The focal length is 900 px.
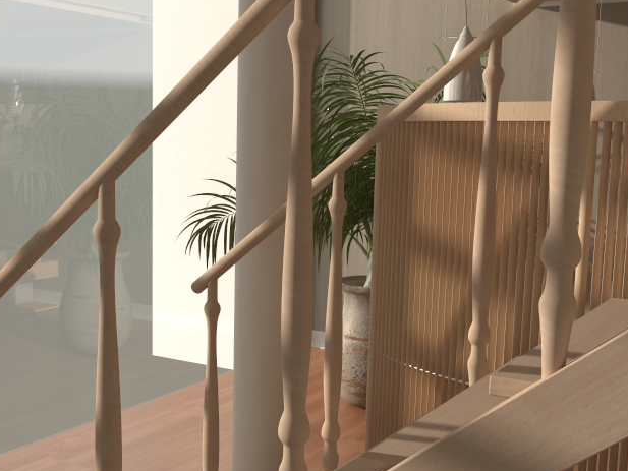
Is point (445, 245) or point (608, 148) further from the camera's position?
point (445, 245)

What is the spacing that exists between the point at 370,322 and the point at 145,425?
225 centimetres

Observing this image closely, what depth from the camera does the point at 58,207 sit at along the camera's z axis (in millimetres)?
4456

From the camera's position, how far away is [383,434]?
2869 mm

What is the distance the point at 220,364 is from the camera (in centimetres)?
581

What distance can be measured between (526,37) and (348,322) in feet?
7.17

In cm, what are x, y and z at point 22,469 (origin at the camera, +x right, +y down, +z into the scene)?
(-134, 108, 406)

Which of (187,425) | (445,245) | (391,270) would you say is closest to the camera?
(445,245)

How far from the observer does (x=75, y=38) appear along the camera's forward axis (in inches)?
177

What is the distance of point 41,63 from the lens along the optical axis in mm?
4297

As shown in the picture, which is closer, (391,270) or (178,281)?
(391,270)

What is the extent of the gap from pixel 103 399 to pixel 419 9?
491 centimetres

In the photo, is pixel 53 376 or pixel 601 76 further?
pixel 601 76

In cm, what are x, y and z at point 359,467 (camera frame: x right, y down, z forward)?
(10, 49, 191)

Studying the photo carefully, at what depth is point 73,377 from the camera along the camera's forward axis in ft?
15.2

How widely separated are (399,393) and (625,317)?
3.39ft

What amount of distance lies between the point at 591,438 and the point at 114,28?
4.00 metres

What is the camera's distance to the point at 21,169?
4.23m

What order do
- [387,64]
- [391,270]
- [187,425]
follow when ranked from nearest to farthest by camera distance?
[391,270] < [187,425] < [387,64]

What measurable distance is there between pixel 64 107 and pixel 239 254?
2.18m

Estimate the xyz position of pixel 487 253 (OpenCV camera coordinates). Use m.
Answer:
(0.43, 0.05, 2.27)

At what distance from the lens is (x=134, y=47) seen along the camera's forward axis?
4.87 m

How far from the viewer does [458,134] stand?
2.54 m
